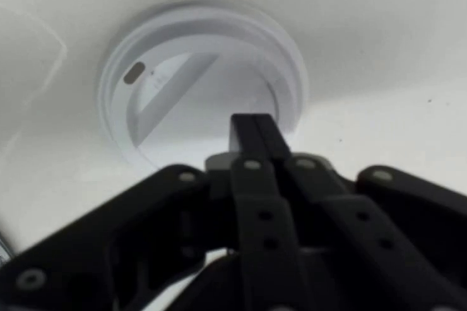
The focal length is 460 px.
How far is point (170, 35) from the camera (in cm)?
18.5
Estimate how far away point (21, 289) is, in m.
0.083
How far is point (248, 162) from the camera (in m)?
0.129
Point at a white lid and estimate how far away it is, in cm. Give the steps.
Location: (206, 64)
Opposite edges: (100, 117), (297, 47)
Span in pixels = √((297 − 100)² + (117 − 47)²) = 209 px
Physical span ≈ 9.0 cm
Distance = focal length × physical span / span in pixels = 460 × 9.0 / 209 = 19.8 cm
